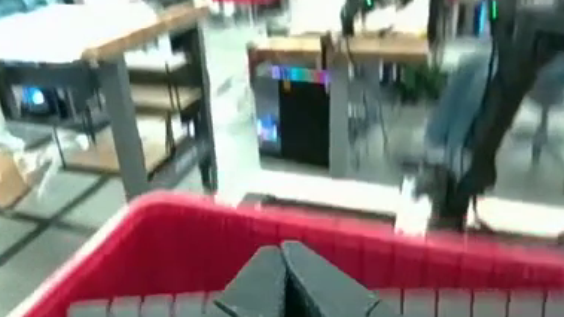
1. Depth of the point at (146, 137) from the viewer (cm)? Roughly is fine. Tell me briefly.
The point at (146, 137) is at a depth of 183 centimetres.
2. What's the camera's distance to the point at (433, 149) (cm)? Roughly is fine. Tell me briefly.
The point at (433, 149) is at a depth of 269 centimetres.
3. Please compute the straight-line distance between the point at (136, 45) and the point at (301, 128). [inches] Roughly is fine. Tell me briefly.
As the crow flies, the point at (136, 45) to the point at (301, 128) is 48 inches.
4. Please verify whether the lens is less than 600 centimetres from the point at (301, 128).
yes
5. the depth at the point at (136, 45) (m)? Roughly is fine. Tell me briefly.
Looking through the camera, the point at (136, 45) is about 1.50 metres away.
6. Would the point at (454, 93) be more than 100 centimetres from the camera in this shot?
yes
